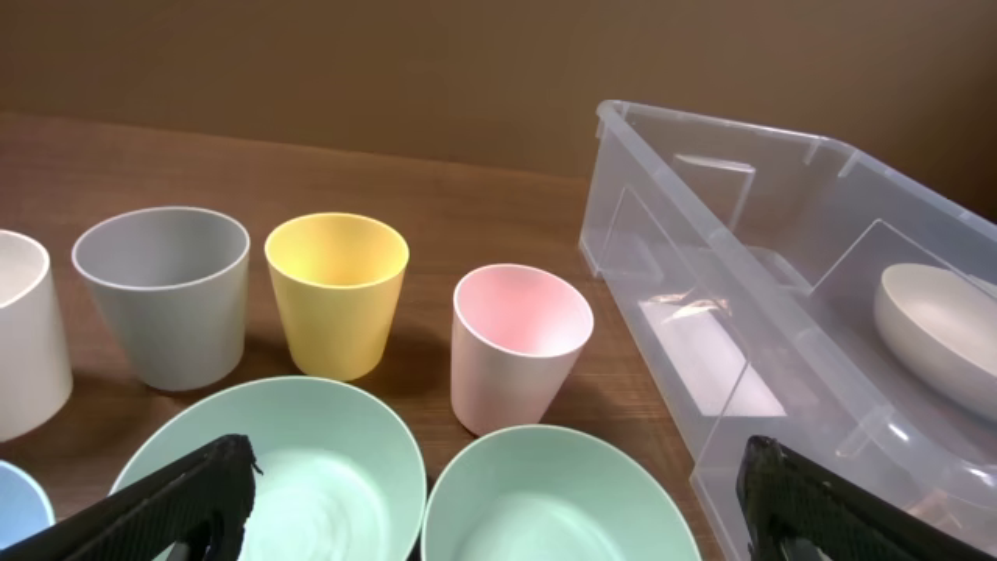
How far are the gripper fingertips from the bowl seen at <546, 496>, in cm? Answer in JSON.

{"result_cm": 18.6}

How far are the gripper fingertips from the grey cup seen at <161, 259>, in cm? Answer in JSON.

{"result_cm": 27.6}

